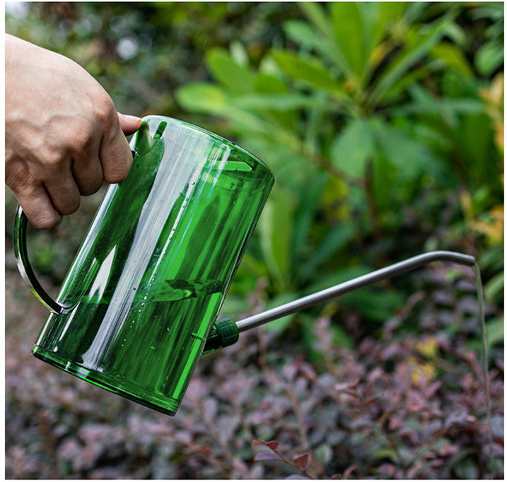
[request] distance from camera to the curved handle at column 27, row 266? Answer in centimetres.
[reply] Depth: 50.1 cm.
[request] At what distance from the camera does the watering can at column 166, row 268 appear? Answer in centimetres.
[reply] About 47.8 cm.
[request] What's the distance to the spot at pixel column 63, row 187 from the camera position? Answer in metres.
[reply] About 0.474 m.
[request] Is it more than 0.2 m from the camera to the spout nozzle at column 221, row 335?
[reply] yes
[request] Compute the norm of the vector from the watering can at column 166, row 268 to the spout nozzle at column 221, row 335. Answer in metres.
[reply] ~0.066 m
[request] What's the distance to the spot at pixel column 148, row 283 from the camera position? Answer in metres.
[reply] Somewhere near 0.477 m.
